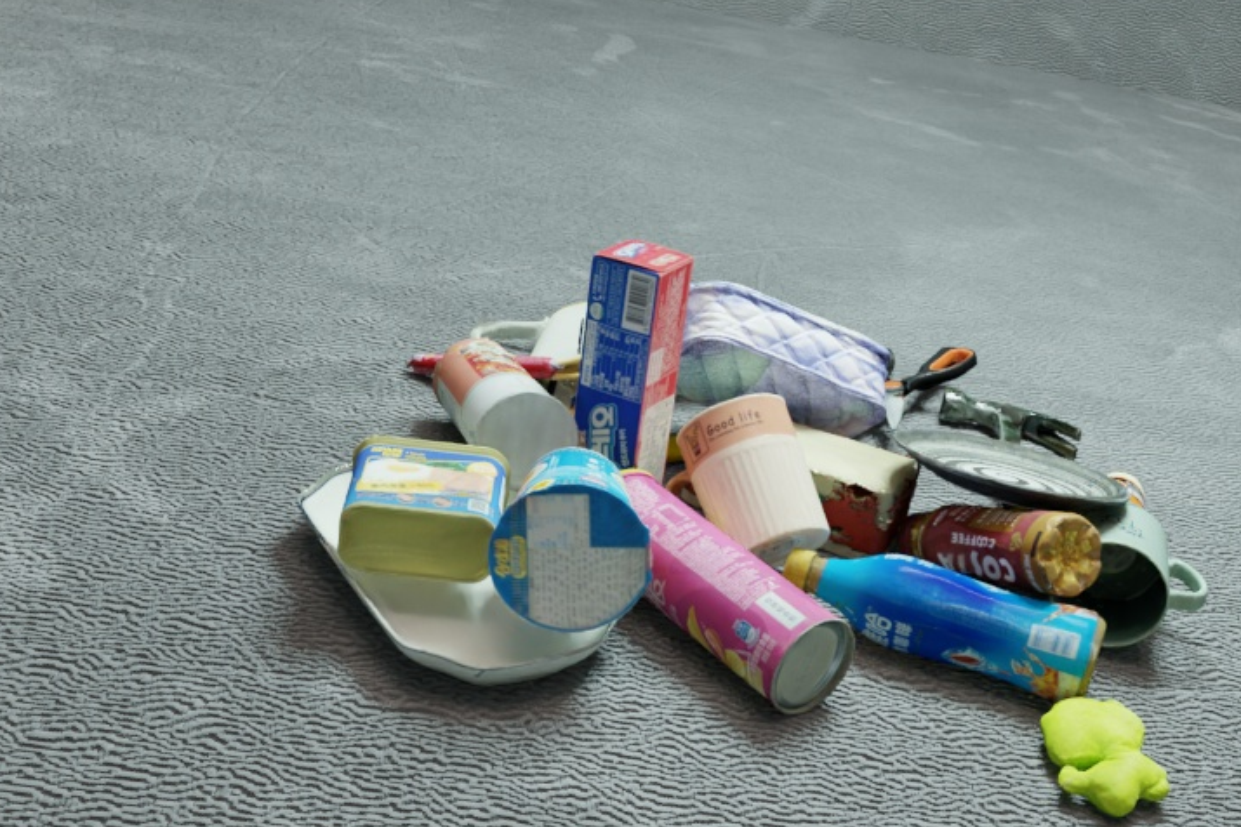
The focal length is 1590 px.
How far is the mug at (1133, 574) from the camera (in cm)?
116.4
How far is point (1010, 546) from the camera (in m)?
1.107
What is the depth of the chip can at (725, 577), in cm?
105.2
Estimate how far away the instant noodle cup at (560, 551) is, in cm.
100.2
